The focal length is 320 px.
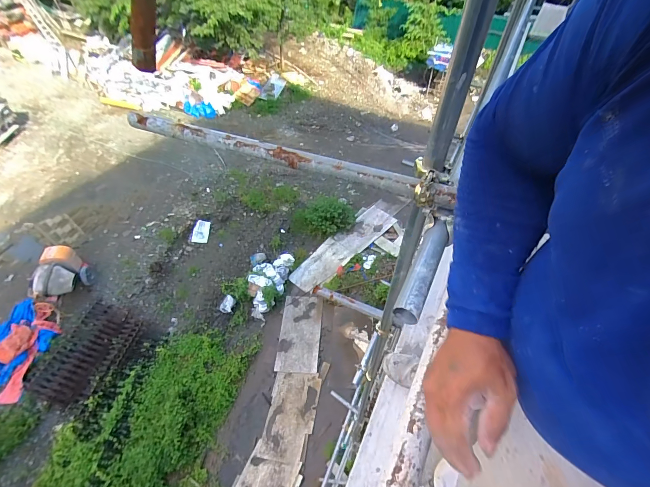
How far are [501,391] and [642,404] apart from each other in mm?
125

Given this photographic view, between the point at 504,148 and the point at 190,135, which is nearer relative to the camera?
the point at 504,148

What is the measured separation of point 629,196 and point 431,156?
0.545m

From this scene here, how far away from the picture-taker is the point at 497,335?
1.162 feet

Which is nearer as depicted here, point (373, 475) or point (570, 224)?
point (570, 224)

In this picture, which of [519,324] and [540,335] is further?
[519,324]

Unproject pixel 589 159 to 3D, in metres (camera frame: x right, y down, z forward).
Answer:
(0.179, -0.057, 0.216)

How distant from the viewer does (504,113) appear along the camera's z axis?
1.096 ft

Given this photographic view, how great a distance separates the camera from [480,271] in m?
0.369

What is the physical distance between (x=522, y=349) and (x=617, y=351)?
0.130 metres

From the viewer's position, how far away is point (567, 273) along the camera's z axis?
25.2 cm

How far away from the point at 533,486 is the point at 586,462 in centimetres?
22.4

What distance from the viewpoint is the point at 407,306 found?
1.850 ft

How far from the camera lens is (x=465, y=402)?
0.324 metres

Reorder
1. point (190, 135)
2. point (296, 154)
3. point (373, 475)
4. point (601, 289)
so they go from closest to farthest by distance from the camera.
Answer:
point (601, 289) → point (296, 154) → point (190, 135) → point (373, 475)

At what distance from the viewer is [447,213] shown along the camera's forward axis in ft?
2.349

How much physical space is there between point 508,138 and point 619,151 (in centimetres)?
14.9

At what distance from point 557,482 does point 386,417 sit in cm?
82.0

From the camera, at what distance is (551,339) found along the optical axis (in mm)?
292

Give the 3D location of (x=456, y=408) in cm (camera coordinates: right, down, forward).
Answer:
(13.3, 16.7, 32.3)

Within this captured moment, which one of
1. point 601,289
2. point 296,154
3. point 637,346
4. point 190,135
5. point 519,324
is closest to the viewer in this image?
point 637,346

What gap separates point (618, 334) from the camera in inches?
8.45

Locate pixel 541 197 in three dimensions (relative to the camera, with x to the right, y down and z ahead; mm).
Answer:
(232, -49, 342)
